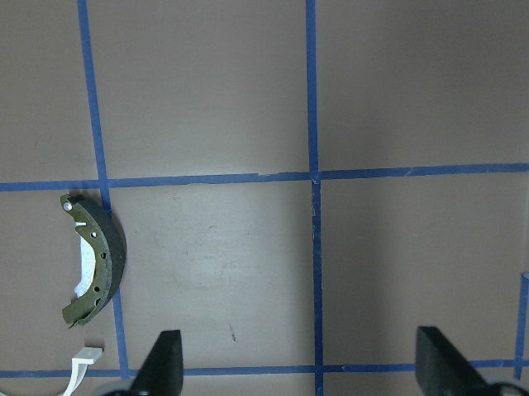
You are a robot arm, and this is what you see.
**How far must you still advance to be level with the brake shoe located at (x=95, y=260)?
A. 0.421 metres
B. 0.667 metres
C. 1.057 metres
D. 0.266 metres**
D

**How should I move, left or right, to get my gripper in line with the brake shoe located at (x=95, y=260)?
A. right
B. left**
B

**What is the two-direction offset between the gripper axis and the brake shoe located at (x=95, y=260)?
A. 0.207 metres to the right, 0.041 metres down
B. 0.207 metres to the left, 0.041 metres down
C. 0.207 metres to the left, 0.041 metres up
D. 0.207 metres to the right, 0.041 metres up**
B

